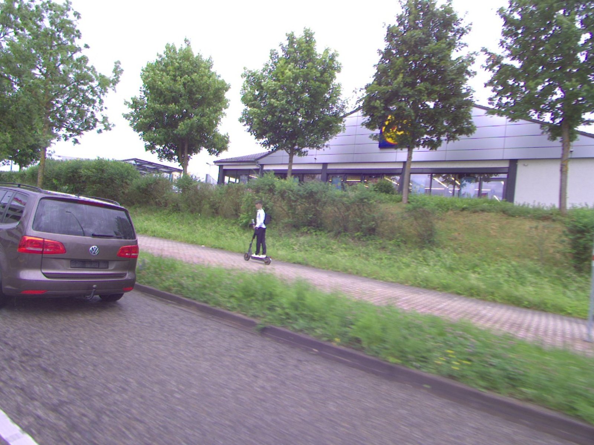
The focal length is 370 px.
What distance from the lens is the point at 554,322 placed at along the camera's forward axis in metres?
7.64

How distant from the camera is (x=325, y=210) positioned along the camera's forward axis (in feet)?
52.1

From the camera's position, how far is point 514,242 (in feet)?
43.6

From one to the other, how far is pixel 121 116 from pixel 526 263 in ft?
85.4

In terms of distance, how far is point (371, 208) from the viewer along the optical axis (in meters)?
14.9

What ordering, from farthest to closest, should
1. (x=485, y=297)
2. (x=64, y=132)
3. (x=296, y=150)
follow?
(x=296, y=150) > (x=64, y=132) > (x=485, y=297)

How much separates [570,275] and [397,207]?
7.66 meters

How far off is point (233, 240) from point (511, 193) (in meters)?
15.8

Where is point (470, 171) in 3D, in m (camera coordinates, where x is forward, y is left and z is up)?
(21.82, -10.60, 3.01)

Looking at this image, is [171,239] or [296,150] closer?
[171,239]

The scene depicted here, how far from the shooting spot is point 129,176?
26569mm

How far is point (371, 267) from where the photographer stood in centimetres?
1196

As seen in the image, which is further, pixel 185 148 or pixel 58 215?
pixel 185 148

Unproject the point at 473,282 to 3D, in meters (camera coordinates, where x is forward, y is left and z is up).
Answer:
(9.93, -4.93, -1.62)

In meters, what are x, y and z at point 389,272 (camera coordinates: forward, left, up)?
(11.87, -3.05, -1.59)

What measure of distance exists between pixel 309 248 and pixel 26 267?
11745 millimetres

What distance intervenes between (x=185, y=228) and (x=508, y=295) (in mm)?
16184

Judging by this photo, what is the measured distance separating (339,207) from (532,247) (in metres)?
7.53

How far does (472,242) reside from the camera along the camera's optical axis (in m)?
13.6

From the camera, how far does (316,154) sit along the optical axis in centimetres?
2847

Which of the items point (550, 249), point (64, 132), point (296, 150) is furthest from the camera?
point (296, 150)

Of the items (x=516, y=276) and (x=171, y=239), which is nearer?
(x=516, y=276)

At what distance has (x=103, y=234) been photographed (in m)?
5.57
